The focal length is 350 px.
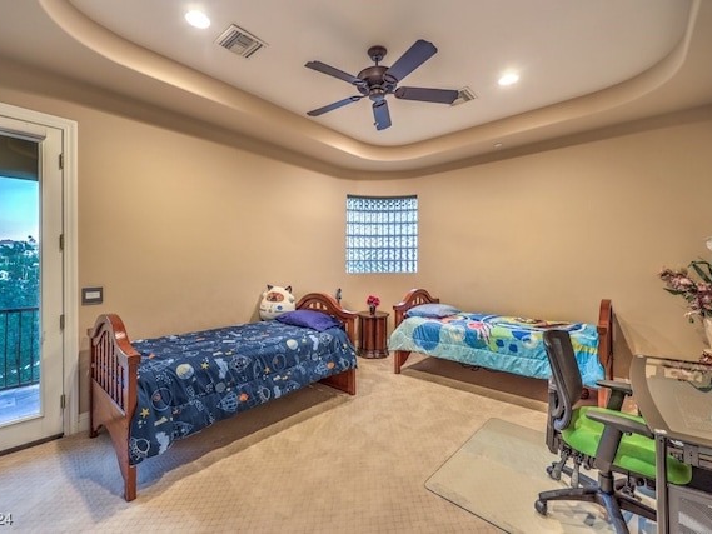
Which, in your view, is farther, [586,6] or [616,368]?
[616,368]

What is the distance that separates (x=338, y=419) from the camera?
2.94 metres

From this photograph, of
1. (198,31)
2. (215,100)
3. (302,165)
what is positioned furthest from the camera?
(302,165)

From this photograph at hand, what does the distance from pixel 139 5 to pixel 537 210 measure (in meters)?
4.18

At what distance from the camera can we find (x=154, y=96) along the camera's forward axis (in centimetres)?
290

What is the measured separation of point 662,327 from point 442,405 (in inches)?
88.7

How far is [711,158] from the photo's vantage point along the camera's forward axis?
10.8 ft

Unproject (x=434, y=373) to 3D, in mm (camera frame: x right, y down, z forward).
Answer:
(921, 1260, 4161)

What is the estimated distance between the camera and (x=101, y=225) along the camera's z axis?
2721mm

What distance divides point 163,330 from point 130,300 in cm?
40

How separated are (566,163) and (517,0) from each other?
2.35m

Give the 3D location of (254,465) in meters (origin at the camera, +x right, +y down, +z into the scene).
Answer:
(-0.67, 1.31, 2.26)

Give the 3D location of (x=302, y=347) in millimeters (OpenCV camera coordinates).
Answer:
(-473, 694, 2992)

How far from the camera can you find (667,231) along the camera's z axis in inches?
136

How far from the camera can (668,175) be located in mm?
3469

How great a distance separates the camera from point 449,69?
2924 millimetres

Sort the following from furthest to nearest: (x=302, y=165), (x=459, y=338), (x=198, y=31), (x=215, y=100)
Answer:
(x=302, y=165) → (x=459, y=338) → (x=215, y=100) → (x=198, y=31)

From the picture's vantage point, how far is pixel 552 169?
4103mm

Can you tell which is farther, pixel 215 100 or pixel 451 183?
pixel 451 183

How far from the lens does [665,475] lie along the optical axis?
1.33 metres

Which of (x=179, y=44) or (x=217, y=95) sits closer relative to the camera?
(x=179, y=44)

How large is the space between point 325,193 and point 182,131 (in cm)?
203

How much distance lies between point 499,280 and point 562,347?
103 inches
